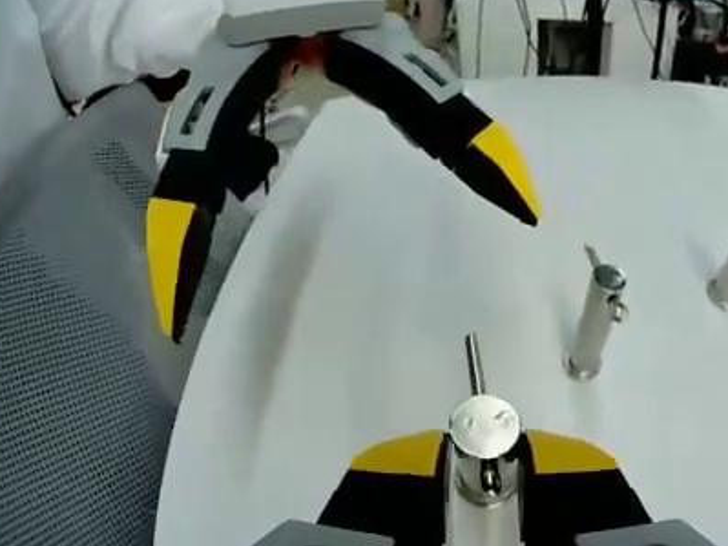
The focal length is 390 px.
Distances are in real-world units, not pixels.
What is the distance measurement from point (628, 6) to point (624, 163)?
1873 mm

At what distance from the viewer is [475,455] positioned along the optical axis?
0.091m

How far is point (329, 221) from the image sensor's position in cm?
29.2

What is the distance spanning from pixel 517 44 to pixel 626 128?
159.4cm

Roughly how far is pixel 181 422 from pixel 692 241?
0.339 metres

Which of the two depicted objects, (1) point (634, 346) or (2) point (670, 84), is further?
(2) point (670, 84)

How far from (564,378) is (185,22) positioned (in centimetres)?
29.5

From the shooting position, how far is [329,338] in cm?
21.2

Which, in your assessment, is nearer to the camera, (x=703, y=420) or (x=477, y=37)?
(x=703, y=420)

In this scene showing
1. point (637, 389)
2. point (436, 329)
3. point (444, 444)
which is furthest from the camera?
point (436, 329)

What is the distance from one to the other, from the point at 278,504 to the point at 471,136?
186 mm

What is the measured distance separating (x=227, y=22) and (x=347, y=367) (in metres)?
0.173

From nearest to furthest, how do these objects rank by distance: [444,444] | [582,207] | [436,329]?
[444,444]
[436,329]
[582,207]

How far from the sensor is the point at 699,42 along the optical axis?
3.838 feet

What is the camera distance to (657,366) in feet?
0.467

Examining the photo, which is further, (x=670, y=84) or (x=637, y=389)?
(x=670, y=84)

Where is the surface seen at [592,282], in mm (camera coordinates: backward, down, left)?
(-120, 4, -80)

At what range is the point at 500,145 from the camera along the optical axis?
0.156 metres

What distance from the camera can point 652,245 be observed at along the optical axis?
0.194 m

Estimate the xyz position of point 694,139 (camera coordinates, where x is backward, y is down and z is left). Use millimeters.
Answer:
(-268, -140, -326)

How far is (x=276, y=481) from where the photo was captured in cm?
16.0

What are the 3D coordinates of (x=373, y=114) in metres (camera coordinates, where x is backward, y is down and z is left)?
(-0.436, -0.188, -0.004)

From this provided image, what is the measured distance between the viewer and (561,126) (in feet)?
1.070
